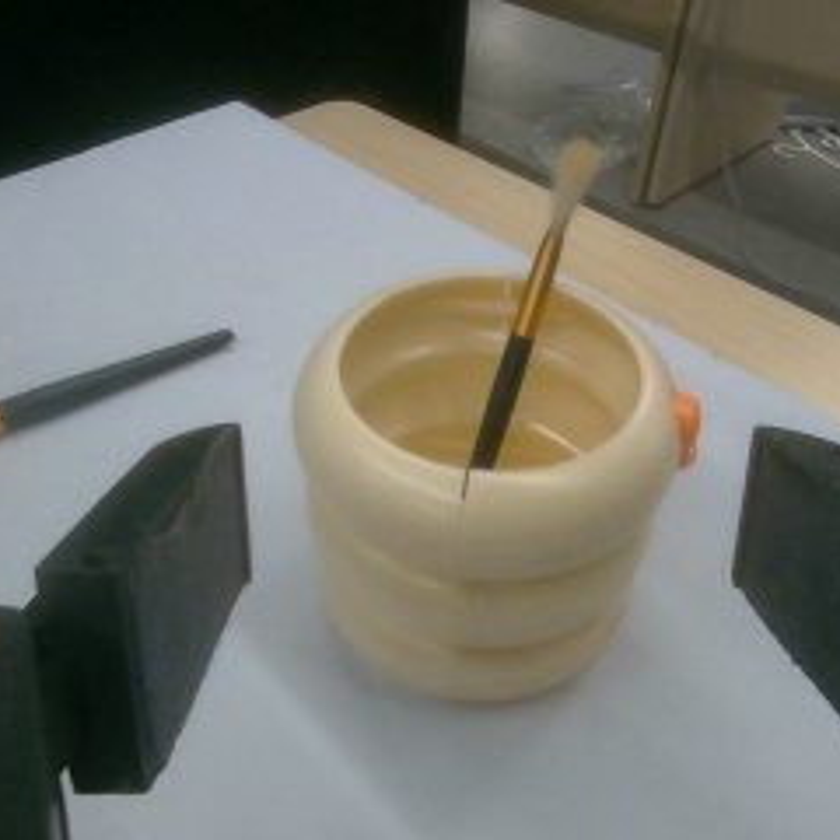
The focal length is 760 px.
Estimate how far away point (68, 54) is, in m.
0.500
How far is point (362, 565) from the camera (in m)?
0.205
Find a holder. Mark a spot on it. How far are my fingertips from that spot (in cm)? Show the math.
Where the fingertips would meet: at (482, 464), depth ≈ 11.2 cm
Holder: at (477, 526), depth ≈ 17.2 cm
Forward = object depth - fingertip depth = 17.2 - 11.2 = 6.0 cm
Right of the fingertips ≈ 0.4 cm
Down from the fingertips ≈ 1.8 cm
Total distance = √(forward² + right² + down²) = √(6.0² + 0.4² + 1.8²) = 6.3 cm
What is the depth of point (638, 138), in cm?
196.1
